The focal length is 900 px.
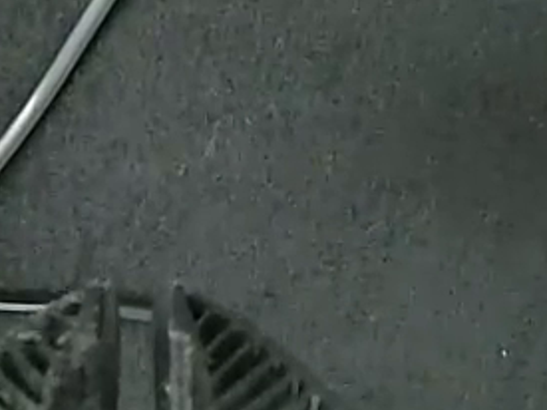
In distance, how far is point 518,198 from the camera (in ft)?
0.688

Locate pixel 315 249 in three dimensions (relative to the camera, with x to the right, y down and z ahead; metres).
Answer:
(0.009, 0.010, 0.208)

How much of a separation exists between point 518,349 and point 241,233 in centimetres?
6.9

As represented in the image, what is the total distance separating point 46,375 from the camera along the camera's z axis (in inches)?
4.27

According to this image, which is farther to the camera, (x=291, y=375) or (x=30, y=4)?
(x=30, y=4)

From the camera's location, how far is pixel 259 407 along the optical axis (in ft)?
0.344

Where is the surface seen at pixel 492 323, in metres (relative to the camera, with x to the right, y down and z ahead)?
(0.049, 0.027, 0.213)

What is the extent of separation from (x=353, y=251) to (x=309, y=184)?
0.018 meters

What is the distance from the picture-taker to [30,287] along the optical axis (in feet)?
0.667

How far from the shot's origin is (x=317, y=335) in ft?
0.691

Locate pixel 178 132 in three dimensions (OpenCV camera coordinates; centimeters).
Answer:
(-2.1, -1.6, 20.1)

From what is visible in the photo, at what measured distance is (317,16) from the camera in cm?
20.0

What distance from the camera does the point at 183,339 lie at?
0.384 ft

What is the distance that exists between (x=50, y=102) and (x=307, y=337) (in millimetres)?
79

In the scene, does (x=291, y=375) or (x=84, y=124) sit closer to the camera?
(x=291, y=375)

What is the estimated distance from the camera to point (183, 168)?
20.2 centimetres

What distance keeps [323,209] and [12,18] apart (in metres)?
0.081

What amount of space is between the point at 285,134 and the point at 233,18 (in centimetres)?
2.8

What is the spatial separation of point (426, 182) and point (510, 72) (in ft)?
0.097

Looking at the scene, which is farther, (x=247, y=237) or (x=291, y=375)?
(x=247, y=237)

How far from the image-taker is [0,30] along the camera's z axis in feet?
0.636
